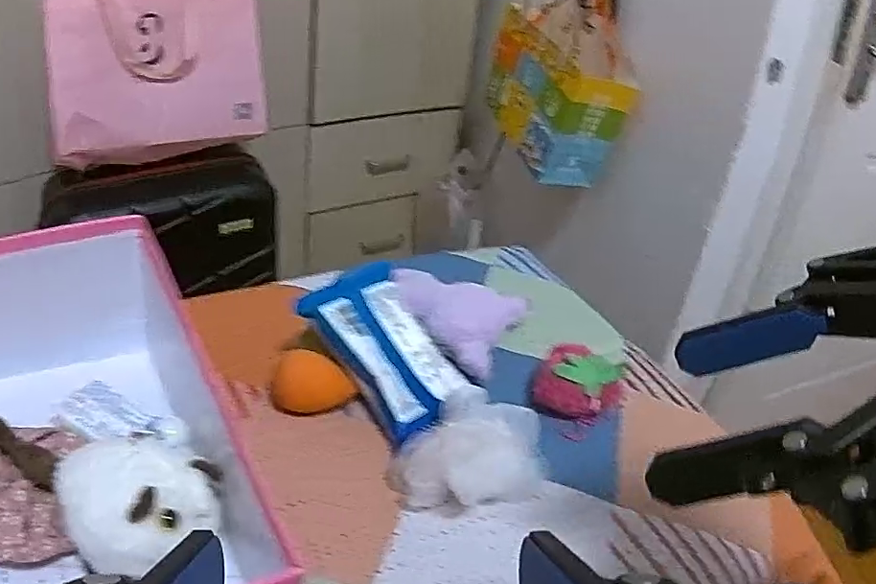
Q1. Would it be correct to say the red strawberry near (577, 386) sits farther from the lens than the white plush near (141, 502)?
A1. yes

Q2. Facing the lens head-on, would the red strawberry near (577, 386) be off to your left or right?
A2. left

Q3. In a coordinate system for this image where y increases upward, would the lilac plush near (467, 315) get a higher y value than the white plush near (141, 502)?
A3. yes

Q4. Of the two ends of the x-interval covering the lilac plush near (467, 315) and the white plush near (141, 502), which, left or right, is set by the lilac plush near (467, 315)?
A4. right

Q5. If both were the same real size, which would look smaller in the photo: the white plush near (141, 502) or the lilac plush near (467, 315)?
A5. the lilac plush

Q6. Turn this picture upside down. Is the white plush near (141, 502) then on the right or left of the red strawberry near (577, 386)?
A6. right

